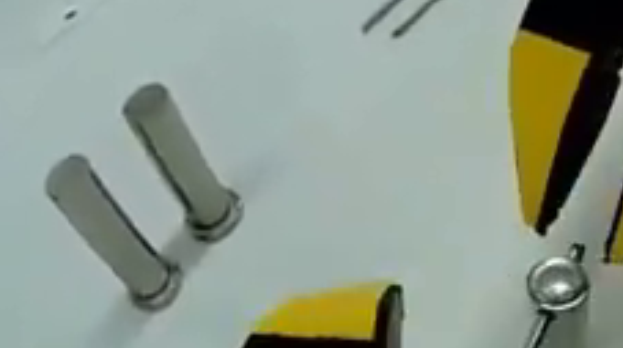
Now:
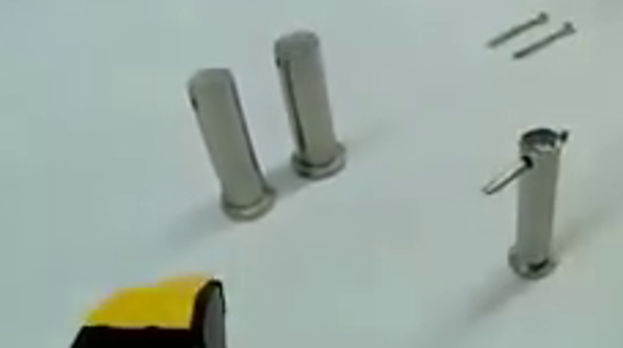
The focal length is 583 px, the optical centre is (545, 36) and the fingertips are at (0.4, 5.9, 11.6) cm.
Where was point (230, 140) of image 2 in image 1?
[109, 229]
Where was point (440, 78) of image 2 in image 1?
[318, 82]
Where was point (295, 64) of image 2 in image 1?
[149, 125]
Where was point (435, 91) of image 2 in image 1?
[316, 100]
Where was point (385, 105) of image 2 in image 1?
[267, 131]
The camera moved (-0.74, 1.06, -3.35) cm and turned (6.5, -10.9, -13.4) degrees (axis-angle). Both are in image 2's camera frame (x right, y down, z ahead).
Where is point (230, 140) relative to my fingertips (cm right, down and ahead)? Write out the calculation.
In image 1: (109, 229)
Lens distortion: too large to triangulate
Depth ≈ 20.2 cm
Right of the camera ≈ -12.4 cm
Down from the camera ≈ 4.1 cm
From the fingertips = (right, down, depth) - fingertips = (-12.4, 4.1, 20.2) - (0.4, 5.9, 11.6) = (-12.8, -1.8, 8.6) cm
Between the fingers? no
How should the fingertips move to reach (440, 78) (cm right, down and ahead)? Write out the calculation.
In image 1: (318, 82)
Lens distortion: significant, but it mostly cancels in the depth
Corrected for the turn = (318, 82) rotated by (-6.5, 10.9, 13.4) degrees = (424, 105)
Parallax in y = 105 - 78 = 27 px
Pixels from centre = 105 - 36 = 69 px
Depth = (focal length * move down - pixels from centre * move ahead) / parallax = (583 * 1.06 - 69 * (-3.35)) / 27 = (617.98 - (-231.15)) / 27 = 849.13 / 27 = 31.4 cm
Right of the camera = (x - centre x) * depth / focal length = (440 - 545) * 31.4 / 583 = -5.7 cm
Down from the camera = (y - centre y) * depth / focal length = (78 - 36) * 31.4 / 583 = 2.3 cm
From the fingertips = (right, down, depth) - fingertips = (-5.7, 2.3, 31.4) - (0.4, 5.9, 11.6) = (-6.1, -3.6, 19.8) cm
Between the fingers? no
